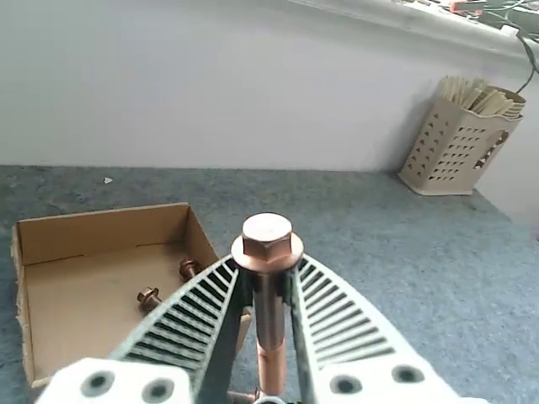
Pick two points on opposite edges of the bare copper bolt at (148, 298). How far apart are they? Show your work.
Real span: about 1.8 cm
Edge pixels: (139, 305), (157, 293)
Apparent span = sqrt((157 - 139)^2 + (305 - 293)^2) = 22 px
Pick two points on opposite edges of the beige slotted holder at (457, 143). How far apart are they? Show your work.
Real span: about 13.9 cm
Edge pixels: (421, 129), (488, 164)
Apparent span = sqrt((488 - 421)^2 + (164 - 129)^2) = 76 px
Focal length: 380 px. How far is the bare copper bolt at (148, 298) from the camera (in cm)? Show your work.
Depth = focal length * real span / apparent span = 380 * 1.8 / 22 = 31.1 cm
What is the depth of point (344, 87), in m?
0.556
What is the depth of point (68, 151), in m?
0.466
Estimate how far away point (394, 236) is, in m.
0.542
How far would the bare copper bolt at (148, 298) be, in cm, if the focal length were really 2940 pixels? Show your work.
Depth = focal length * real span / apparent span = 2940 * 1.8 / 22 = 240.5 cm
